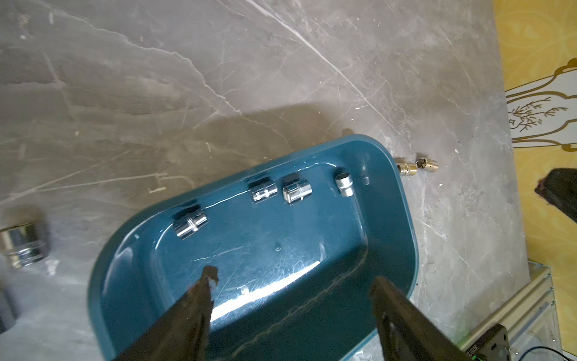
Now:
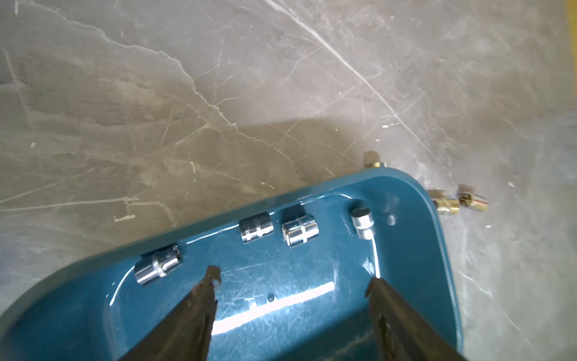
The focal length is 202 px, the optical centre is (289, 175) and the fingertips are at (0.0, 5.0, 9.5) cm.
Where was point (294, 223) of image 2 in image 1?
[293, 186]
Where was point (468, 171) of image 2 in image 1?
[423, 141]
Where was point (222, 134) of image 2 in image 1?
[229, 119]
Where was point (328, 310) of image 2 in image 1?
[322, 255]
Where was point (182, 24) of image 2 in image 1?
[190, 29]
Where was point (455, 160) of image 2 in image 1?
[412, 133]
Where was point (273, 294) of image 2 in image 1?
[279, 244]
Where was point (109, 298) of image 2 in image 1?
[153, 252]
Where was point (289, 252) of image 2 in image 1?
[289, 210]
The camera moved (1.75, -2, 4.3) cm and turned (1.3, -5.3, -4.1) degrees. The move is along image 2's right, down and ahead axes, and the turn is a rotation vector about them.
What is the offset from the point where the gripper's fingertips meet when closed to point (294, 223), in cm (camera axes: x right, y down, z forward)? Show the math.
In image 1: (293, 186)
Lens distortion: small
Without the rotation = (293, 186) rotated by (-1.3, 5.3, 4.1) degrees = (311, 192)
Disparity in y = 192 − 223 = -31 px
Pixels from centre = 192 − 175 = 17 px
Depth = (focal length × move down − pixels from centre × move ahead) ÷ disparity = (202 × (-2) − 17 × 4.3) ÷ (-31) = (-404 − 73.1) ÷ (-31) = -477.1 ÷ (-31) = 15.4 cm
Right of the camera ≈ 0.4 cm
Down from the camera ≈ 3.5 cm
From the fingertips = (right, down, depth) − fingertips = (0.4, 3.5, 15.4) − (0.0, 5.0, 9.5) = (0.4, -1.5, 5.9) cm
Would closing now pinch that exact spot? no
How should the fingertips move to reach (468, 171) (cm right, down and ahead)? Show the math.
In image 1: (423, 141)
Lens distortion: small, but non-square pixels can throw off triangulation
Depth by eye ≈ 23.7 cm
Right of the camera = (x − centre x) × depth ÷ focal length = (468 − 289) × 23.7 ÷ 202 = 21.0 cm
Down from the camera = (y − centre y) × depth ÷ focal length = (171 − 175) × 23.7 ÷ 202 = -0.5 cm
From the fingertips = (right, down, depth) − fingertips = (21.0, -0.5, 23.7) − (0.0, 5.0, 9.5) = (21.0, -5.5, 14.2) cm
Would closing now pinch that exact spot? no
